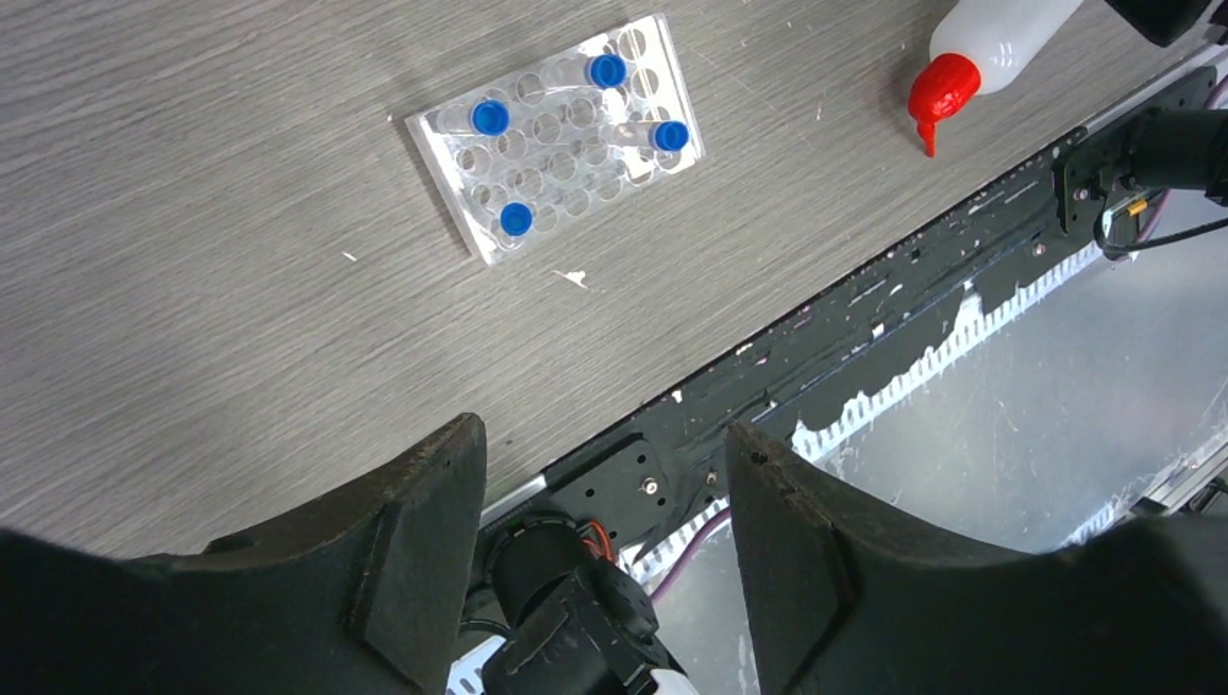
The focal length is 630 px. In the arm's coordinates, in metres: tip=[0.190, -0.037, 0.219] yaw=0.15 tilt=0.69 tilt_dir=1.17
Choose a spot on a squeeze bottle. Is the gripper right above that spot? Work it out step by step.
Squeeze bottle: pixel (995, 32)
Going straight down, the gripper lands at: (450, 278)
Error right in the picture ≈ 0.328 m
Error up in the picture ≈ 0.136 m
Picture right, in the arm's axes = (cos(yaw), sin(yaw)) = (cos(0.15), sin(0.15)) = (0.989, 0.149)
Picture up, in the arm's axes = (-sin(yaw), cos(yaw)) = (-0.149, 0.989)
Move = error right × picture right + error up × picture up = 0.328 × (0.989, 0.149) + 0.136 × (-0.149, 0.989) = (0.304, 0.183) m
Goal = tip + move = (0.190, -0.037) + (0.304, 0.183) = (0.494, 0.146) m
Length of the move = √(0.304² + 0.183²) = 0.355 m
Lined up (within 0.02 m)? 0.355 ≥ 0.02, so no
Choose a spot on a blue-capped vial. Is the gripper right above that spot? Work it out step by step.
Blue-capped vial: pixel (662, 136)
Going straight down, the gripper lands at: (450, 278)
Error right in the picture ≈ 0.081 m
Error up in the picture ≈ 0.071 m
Picture right, in the arm's axes = (cos(yaw), sin(yaw)) = (cos(0.15), sin(0.15)) = (0.989, 0.149)
Picture up, in the arm's axes = (-sin(yaw), cos(yaw)) = (-0.149, 0.989)
Move = error right × picture right + error up × picture up = 0.081 × (0.989, 0.149) + 0.071 × (-0.149, 0.989) = (0.070, 0.082) m
Goal = tip + move = (0.190, -0.037) + (0.070, 0.082) = (0.260, 0.045) m
Length of the move = √(0.070² + 0.082²) = 0.108 m
Lined up (within 0.02 m)? 0.108 ≥ 0.02, so no
